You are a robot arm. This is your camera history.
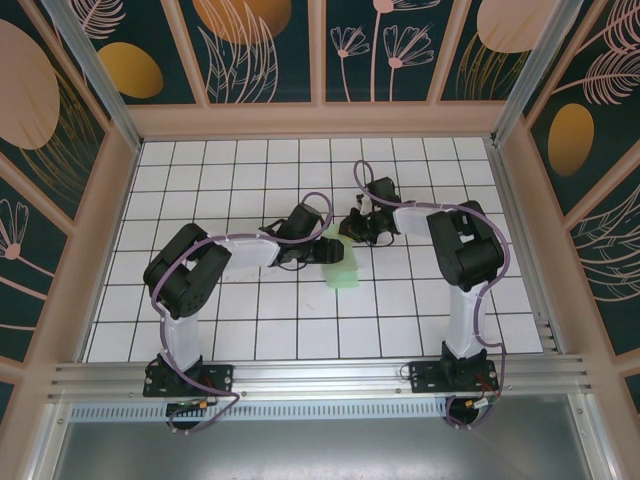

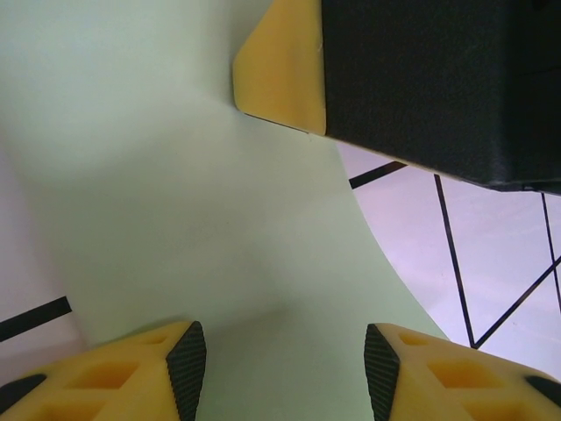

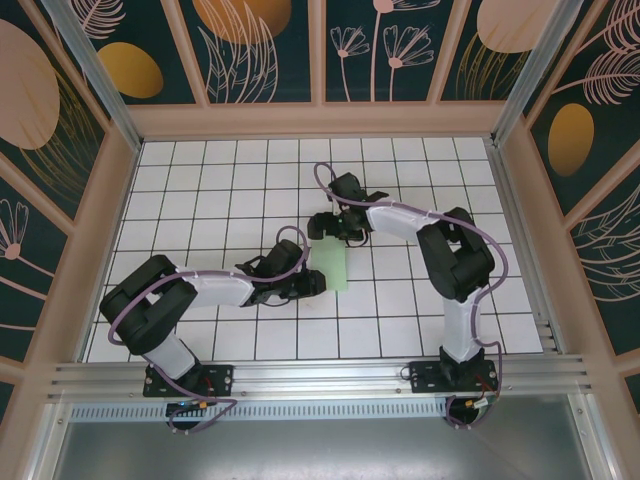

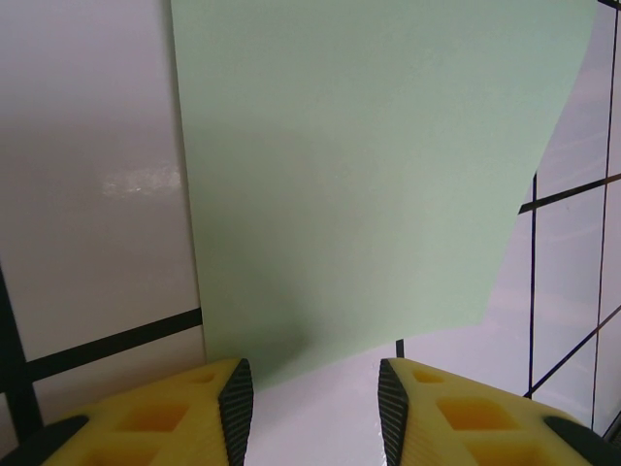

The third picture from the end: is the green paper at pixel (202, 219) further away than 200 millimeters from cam no
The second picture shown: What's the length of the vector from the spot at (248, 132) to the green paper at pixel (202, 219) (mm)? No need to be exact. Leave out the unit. 30
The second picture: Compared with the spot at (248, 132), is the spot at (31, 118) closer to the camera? yes
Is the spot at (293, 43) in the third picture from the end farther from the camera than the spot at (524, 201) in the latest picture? no
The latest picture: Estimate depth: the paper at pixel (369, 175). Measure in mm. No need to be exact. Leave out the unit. 114
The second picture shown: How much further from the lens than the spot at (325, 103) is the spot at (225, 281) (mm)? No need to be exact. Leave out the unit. 30
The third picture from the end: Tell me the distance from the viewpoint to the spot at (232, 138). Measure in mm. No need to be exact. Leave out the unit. 101
